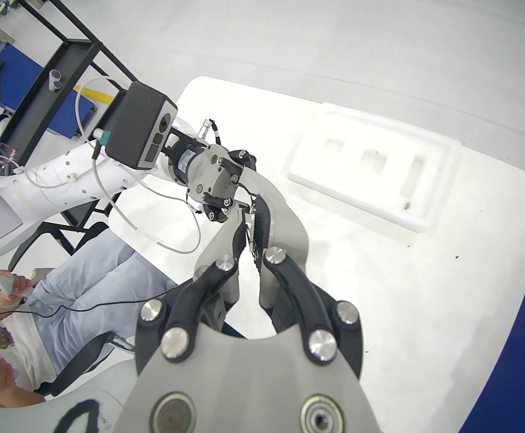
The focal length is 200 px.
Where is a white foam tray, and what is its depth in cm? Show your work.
Pixel: (391, 169)
Endpoints: (301, 140), (449, 190)
Size in pixels = sqrt((449 - 301)**2 + (190 - 140)**2) = 156 px
Actual size ~ 32.1 cm
Distance from the camera = focal length * actual size / size in pixels = 200 * 32.1 / 156 = 41.2 cm
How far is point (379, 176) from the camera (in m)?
0.407
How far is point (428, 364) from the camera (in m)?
0.330
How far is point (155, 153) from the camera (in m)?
0.183
